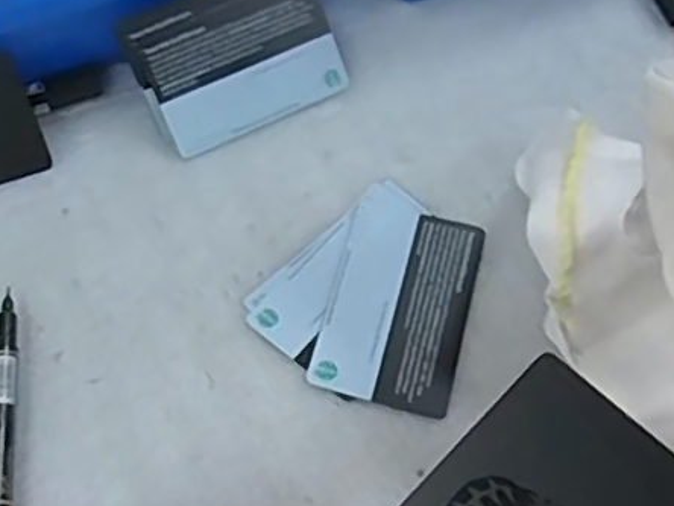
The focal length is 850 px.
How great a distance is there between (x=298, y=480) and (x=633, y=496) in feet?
0.436

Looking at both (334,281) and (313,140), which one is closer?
(334,281)

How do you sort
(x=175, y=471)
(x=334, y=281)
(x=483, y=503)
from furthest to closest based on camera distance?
1. (x=334, y=281)
2. (x=175, y=471)
3. (x=483, y=503)

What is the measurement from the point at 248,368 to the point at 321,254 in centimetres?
5.7

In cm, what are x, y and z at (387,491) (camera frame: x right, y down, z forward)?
(1.8, 8.6, 30.5)

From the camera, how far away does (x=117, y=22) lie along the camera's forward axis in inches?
13.82

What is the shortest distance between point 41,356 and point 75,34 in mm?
134

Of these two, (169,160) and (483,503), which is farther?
(169,160)

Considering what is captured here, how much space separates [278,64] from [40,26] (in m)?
0.104

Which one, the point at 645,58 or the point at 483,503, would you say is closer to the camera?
the point at 483,503

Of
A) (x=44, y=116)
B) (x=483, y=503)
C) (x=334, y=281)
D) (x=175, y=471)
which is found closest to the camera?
(x=483, y=503)

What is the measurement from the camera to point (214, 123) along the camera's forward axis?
37.2 cm

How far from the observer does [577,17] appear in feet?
1.374

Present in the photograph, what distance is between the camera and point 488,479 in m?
0.213

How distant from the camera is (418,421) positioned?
0.317 meters

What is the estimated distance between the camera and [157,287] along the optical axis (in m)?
0.340

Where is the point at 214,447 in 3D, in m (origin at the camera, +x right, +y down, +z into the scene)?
(-0.045, 0.072, 0.309)

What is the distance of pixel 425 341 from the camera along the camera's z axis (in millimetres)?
331

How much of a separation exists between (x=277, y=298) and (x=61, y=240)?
0.314 ft

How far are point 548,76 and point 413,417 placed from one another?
0.181 meters

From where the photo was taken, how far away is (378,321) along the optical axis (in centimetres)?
33.4

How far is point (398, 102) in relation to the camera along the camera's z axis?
390mm

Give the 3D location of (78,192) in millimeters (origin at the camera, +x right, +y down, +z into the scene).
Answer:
(-113, -27, 361)
